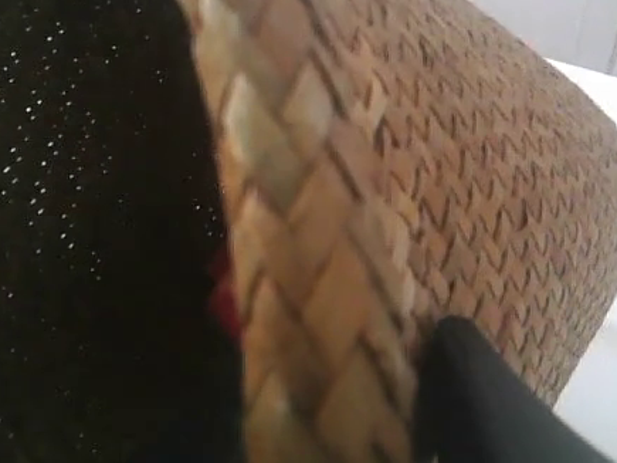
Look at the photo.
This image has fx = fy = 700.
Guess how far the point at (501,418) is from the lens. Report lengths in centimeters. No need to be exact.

Estimated at 9 cm.

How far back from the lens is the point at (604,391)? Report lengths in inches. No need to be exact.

Depth: 18 in.

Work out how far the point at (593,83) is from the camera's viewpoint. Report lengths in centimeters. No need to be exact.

I'd say 63 cm.

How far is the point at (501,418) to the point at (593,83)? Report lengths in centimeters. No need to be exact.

About 61 cm apart.

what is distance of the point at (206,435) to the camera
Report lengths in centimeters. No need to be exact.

It's about 8 cm away.

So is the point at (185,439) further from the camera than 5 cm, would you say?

yes

